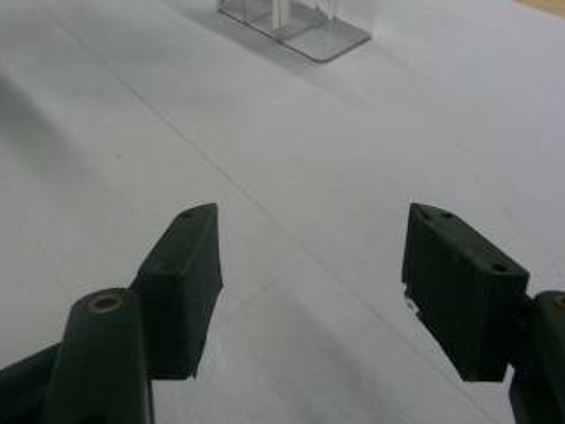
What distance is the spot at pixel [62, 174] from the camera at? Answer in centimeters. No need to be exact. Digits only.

21

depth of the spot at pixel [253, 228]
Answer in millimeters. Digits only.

181

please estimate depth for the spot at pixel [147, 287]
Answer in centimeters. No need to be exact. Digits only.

7

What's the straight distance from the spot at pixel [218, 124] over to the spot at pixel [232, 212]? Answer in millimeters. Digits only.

69

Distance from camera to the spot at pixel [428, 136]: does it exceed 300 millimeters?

no

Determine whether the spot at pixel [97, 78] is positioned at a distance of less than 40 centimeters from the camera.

yes

